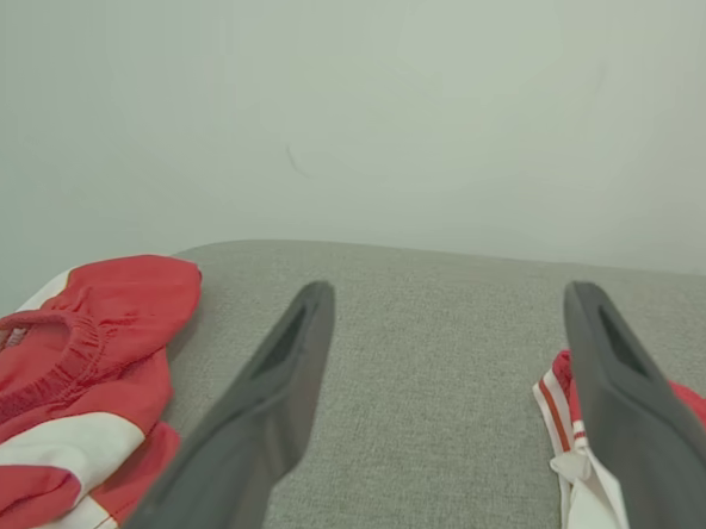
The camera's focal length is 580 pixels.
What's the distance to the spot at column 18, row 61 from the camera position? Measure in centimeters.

64.6 cm

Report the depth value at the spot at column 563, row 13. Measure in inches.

19.7 in

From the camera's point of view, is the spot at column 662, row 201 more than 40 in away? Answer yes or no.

no

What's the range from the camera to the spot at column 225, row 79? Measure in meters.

0.600 m

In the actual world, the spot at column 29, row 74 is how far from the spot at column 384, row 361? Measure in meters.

0.544 m

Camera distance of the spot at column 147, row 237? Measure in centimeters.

69.4 cm

